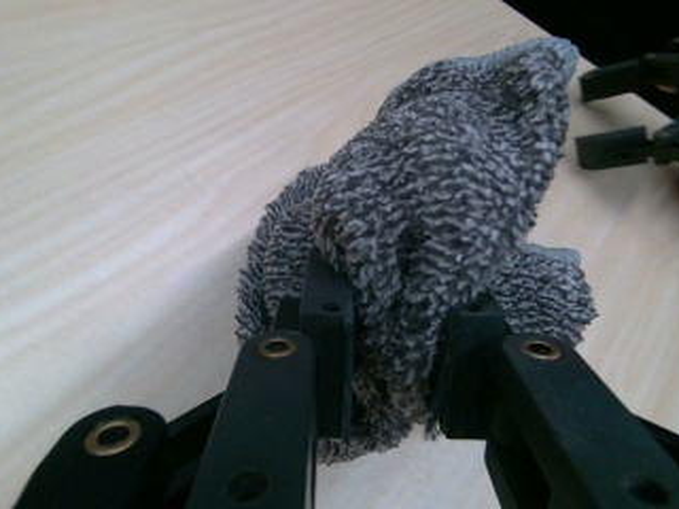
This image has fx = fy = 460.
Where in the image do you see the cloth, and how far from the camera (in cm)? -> [444, 234], 8.2cm
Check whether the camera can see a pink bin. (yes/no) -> no
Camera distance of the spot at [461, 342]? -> 8.0cm
